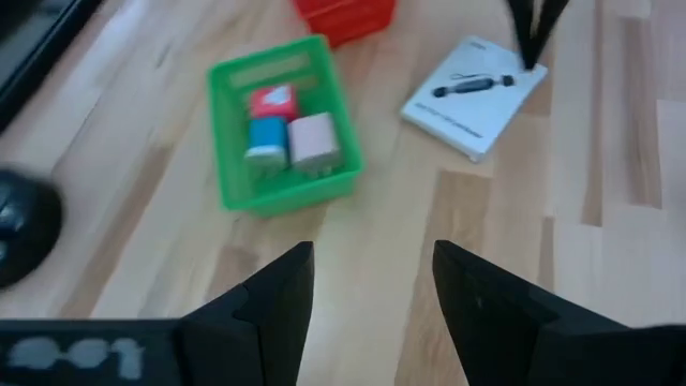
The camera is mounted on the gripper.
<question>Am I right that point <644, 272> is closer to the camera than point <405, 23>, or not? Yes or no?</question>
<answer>yes</answer>
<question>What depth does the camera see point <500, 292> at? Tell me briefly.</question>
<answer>Its depth is about 7.1 cm.</answer>
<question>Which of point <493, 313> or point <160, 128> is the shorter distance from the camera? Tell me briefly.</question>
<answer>Looks like point <493, 313>.</answer>
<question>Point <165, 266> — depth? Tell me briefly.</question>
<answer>Depth: 31.1 cm.</answer>
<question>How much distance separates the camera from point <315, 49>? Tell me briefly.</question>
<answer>Close to 33.0 cm.</answer>
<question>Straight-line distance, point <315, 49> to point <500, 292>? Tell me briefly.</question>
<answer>It's about 31.1 cm.</answer>
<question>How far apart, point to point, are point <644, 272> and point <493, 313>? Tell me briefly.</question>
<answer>It's about 27.5 cm.</answer>
